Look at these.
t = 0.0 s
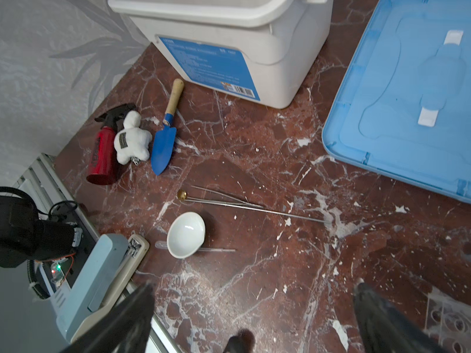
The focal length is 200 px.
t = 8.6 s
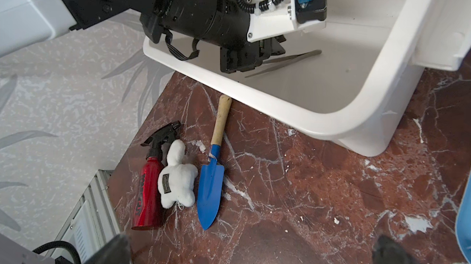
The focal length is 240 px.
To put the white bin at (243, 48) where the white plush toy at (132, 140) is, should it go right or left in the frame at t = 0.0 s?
Left

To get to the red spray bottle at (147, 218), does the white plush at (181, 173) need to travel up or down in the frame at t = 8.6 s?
Down

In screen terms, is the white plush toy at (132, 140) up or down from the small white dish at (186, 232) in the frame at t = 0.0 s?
Up

